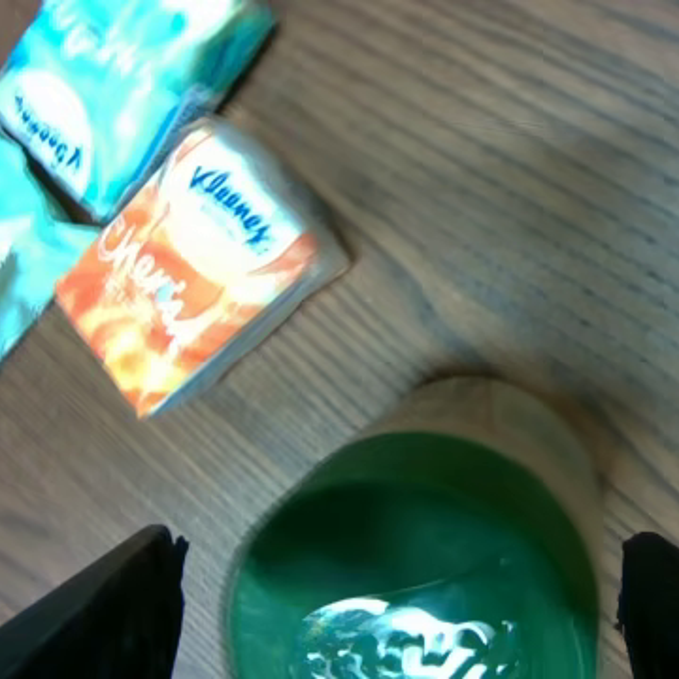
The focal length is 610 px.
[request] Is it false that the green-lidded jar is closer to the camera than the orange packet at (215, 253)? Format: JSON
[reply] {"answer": "no"}
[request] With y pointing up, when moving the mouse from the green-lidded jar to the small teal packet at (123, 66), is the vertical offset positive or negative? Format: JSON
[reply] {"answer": "positive"}
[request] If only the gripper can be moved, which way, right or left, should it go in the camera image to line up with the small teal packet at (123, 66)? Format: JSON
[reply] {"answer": "left"}
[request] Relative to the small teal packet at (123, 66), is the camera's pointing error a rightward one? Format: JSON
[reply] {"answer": "yes"}
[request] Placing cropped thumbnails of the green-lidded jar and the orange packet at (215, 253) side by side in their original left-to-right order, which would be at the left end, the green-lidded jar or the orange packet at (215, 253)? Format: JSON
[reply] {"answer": "the orange packet"}
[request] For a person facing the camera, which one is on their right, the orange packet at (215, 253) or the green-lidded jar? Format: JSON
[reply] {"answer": "the orange packet"}
